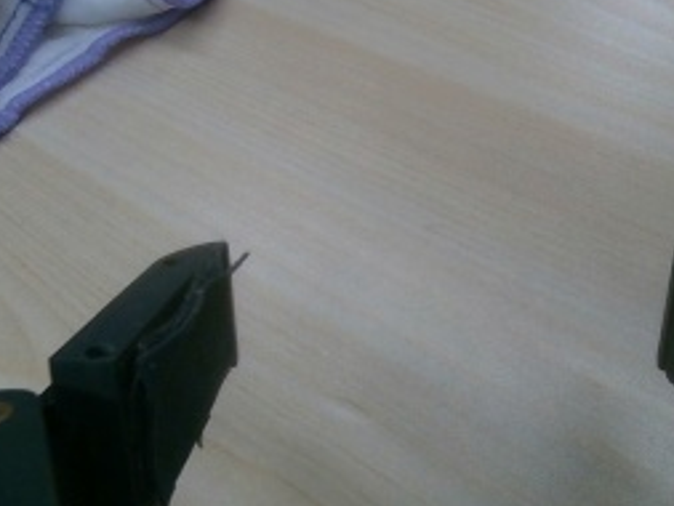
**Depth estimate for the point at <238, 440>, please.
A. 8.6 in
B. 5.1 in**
B

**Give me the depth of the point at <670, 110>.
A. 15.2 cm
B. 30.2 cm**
A

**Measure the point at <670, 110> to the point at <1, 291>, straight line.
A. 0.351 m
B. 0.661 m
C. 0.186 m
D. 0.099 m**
C

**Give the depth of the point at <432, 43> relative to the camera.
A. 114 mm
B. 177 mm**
B

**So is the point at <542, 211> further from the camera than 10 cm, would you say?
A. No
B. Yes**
B

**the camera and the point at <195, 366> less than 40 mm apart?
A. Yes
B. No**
B

